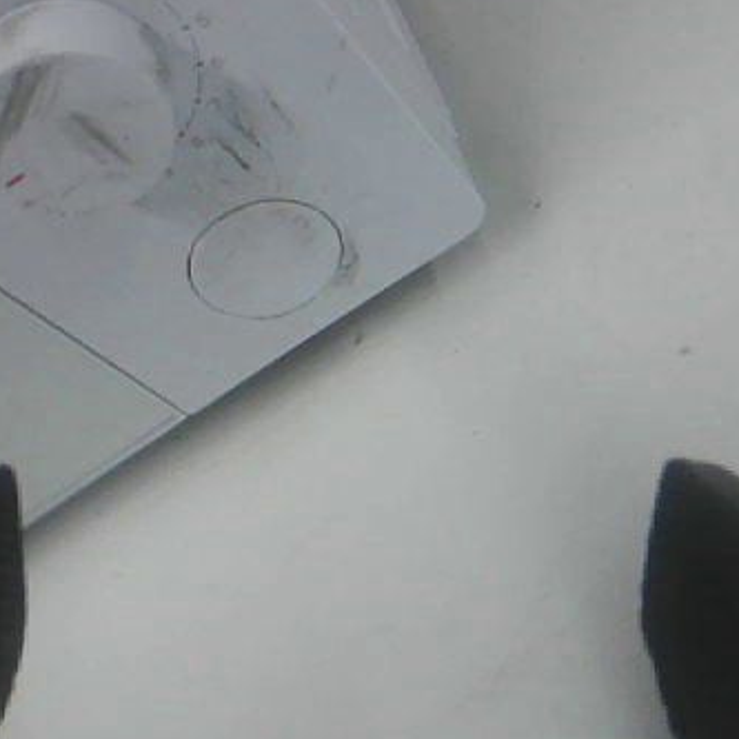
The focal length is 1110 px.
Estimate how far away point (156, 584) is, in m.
0.28
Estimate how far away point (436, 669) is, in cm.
22.5
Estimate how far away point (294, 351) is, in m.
0.30
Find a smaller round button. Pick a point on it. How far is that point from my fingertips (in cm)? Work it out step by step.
Where the fingertips would meet: at (332, 544), depth ≈ 12.0 cm
Smaller round button: at (265, 260), depth ≈ 25.0 cm
Ahead = object depth - fingertip depth = 25.0 - 12.0 = 13.0 cm
Right of the fingertips ≈ -1.5 cm
Down from the fingertips ≈ -3.0 cm
Distance = √(ahead² + right² + down²) = √(13.0² + (-1.5)² + (-3.0)²) = 13.4 cm
